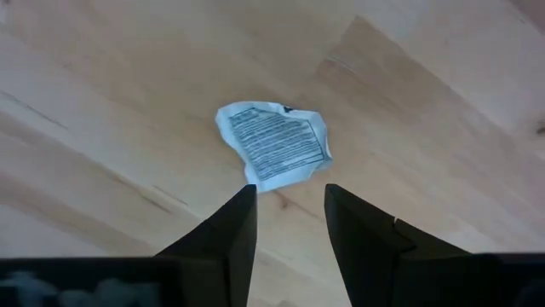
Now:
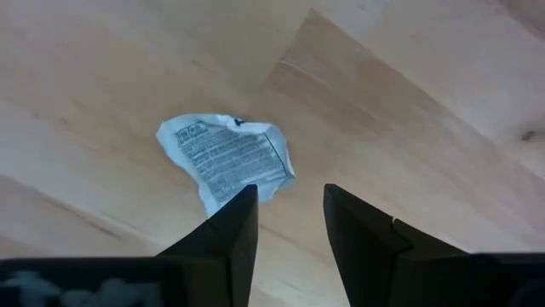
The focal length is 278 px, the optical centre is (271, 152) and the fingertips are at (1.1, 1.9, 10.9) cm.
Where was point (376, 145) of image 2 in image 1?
[403, 133]
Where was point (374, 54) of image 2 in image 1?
[409, 55]
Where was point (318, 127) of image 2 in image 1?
[354, 115]
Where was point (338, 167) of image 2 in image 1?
[369, 151]
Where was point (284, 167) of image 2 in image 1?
[322, 151]
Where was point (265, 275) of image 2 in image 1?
[295, 252]
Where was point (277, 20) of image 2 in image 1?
[327, 23]
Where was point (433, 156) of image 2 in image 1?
[454, 144]
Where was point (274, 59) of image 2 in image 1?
[321, 56]
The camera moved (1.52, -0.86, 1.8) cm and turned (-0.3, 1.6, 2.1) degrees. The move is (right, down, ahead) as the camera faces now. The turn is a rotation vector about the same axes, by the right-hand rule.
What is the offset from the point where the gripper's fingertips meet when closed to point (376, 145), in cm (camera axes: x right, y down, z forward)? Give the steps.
In image 1: (403, 133)
Lens distortion: small
Without the rotation = (403, 133) rotated by (0.3, -1.6, -2.1) degrees = (393, 127)
Parallax in y = 127 − 145 = -18 px
Pixels from centre = 127 − 152 = -25 px
Depth = (focal length × move down − pixels from centre × move ahead) ÷ parallax = (278 × (-0.86) − (-25) × 1.8) ÷ (-18) = (-239.08 − (-45)) ÷ (-18) = -194.08 ÷ (-18) = 10.8 cm
Right of the camera = (x − centre x) × depth ÷ focal length = (376 − 271) × 10.8 ÷ 278 = 4.1 cm
Down from the camera = (y − centre y) × depth ÷ focal length = (145 − 152) × 10.8 ÷ 278 = -0.3 cm
From the fingertips = (right, down, depth) − fingertips = (4.1, -0.3, 10.8) − (1.1, 1.9, 10.9) = (3.0, -2.2, -0.1) cm
Between the fingers? no
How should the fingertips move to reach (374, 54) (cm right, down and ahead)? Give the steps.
In image 1: (409, 55)
Lens distortion: small
Without the rotation = (409, 55) rotated by (0.3, -1.6, -2.1) degrees = (396, 50)
Parallax in x = 396 − 374 = 22 px
Pixels from centre = 396 − 271 = 125 px
Depth = (focal length × move right − pixels from centre × move ahead) ÷ parallax = (278 × 1.52 − 125 × 1.8) ÷ 22 = (422.56 − 225) ÷ 22 = 197.56 ÷ 22 = 9.0 cm
Right of the camera = (x − centre x) × depth ÷ focal length = (374 − 271) × 9.0 ÷ 278 = 3.3 cm
Down from the camera = (y − centre y) × depth ÷ focal length = (54 − 152) × 9.0 ÷ 278 = -3.2 cm
From the fingertips = (right, down, depth) − fingertips = (3.3, -3.2, 9.0) − (1.1, 1.9, 10.9) = (2.2, -5.1, -1.9) cm
Between the fingers? no
